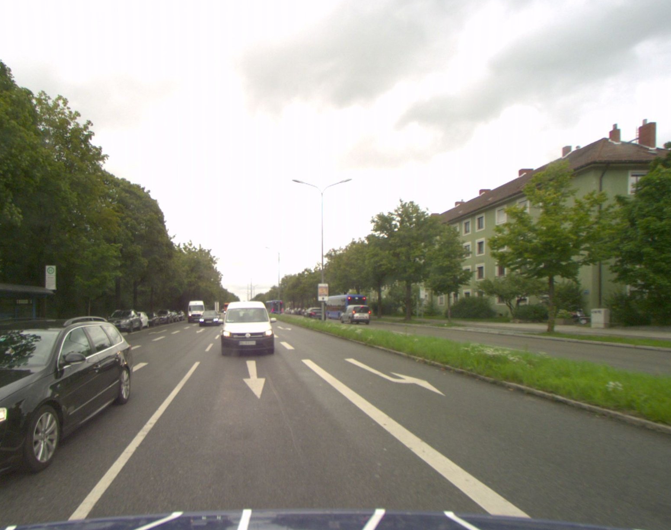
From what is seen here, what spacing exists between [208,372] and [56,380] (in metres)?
6.34

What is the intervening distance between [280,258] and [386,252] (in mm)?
18081

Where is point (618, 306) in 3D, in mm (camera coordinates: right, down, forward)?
(16612, 2782, 28319)

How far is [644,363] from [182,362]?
14.0 m

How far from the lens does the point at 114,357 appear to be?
5486mm

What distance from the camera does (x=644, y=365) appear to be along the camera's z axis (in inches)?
531

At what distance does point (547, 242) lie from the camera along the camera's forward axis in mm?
21779

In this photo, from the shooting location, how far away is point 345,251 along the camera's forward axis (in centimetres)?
5752

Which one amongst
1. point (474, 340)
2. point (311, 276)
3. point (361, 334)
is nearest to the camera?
point (361, 334)

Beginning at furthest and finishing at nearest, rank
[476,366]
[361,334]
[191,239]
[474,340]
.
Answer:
[191,239] → [474,340] → [361,334] → [476,366]

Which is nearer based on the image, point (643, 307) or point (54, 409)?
point (54, 409)

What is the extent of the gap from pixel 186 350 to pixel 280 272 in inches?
1659

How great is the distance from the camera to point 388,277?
164 ft

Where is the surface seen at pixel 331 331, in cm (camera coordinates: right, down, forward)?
(-38, 356, 2137)

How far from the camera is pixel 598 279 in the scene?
36.9m

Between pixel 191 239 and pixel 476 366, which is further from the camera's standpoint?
pixel 191 239

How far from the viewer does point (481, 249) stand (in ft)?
171

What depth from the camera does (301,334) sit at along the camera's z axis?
23502 mm

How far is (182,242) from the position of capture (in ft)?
209

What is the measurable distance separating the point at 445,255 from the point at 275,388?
92.4 feet

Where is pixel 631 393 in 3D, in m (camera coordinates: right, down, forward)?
(4.04, 1.88, 6.46)

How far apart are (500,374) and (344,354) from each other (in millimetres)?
6121

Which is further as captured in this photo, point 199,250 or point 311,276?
point 311,276
